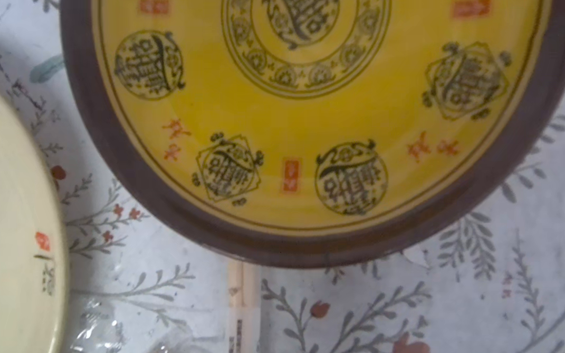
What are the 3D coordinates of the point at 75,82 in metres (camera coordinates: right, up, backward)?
(-0.066, 0.027, -0.113)

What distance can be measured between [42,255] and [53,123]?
0.154ft

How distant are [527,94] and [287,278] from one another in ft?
0.286

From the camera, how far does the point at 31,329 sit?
0.119 meters

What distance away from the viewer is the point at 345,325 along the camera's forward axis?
4.61 inches

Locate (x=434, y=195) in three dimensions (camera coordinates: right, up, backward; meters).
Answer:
(0.044, -0.006, -0.106)

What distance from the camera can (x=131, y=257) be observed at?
126mm

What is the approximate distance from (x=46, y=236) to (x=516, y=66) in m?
0.159

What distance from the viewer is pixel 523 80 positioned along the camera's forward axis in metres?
0.107

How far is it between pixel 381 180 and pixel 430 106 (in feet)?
0.088

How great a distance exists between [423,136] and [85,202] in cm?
12.1

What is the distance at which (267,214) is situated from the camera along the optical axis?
0.112m

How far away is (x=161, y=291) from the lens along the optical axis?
12.4 centimetres

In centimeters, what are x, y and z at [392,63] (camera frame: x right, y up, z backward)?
(3.5, 3.3, -12.0)

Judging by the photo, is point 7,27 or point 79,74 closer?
point 79,74

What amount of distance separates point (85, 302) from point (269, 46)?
4.19 inches

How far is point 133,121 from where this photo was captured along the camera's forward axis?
0.118 m

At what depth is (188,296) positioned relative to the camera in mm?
123

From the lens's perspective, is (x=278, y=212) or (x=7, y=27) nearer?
(x=278, y=212)

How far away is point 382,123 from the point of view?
11.8 cm
